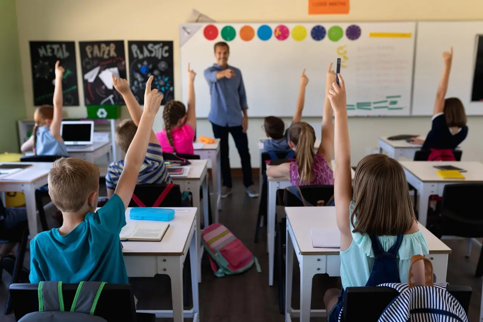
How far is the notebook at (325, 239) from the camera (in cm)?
171.4
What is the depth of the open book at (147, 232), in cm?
177.5
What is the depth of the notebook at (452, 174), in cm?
284.0
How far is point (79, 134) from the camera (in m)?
4.398
